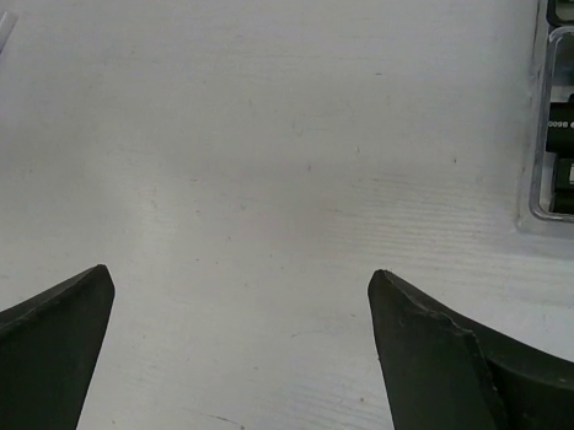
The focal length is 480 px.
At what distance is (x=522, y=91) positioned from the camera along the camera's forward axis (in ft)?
0.88

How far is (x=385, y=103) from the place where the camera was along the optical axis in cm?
28.8

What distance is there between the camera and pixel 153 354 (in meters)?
0.30

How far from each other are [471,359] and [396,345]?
0.04 m

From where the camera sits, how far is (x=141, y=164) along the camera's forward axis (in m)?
0.33

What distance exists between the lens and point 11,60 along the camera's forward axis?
385 millimetres

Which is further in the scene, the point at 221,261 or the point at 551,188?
the point at 221,261

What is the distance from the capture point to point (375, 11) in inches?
11.81

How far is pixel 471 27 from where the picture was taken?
11.06 inches

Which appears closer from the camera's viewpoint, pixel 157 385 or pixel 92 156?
pixel 157 385

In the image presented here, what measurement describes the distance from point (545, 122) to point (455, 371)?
0.15m

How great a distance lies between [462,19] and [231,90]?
14.5 cm

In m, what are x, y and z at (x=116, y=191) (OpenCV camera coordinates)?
(-0.120, -0.017, 0.333)

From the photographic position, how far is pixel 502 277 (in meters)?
0.25

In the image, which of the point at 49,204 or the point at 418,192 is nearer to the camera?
the point at 418,192

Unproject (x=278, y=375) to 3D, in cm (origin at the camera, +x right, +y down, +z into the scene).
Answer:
(-0.5, 9.3, 27.7)

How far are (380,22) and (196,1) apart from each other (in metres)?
0.13
